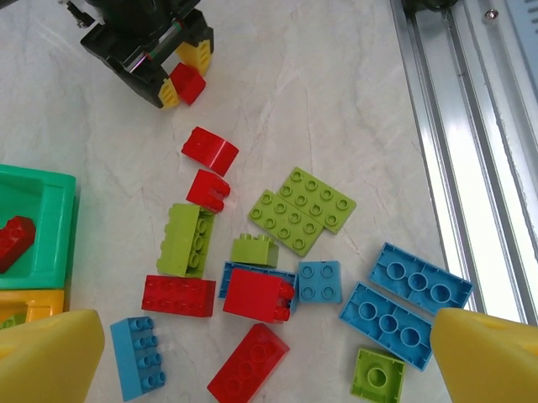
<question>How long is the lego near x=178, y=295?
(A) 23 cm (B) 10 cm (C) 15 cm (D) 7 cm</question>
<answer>(D) 7 cm</answer>
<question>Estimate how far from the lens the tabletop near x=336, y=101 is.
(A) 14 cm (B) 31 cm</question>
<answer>(B) 31 cm</answer>
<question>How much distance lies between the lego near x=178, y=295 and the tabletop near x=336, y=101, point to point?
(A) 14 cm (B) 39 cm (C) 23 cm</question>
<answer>(C) 23 cm</answer>
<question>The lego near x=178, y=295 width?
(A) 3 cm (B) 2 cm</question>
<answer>(A) 3 cm</answer>
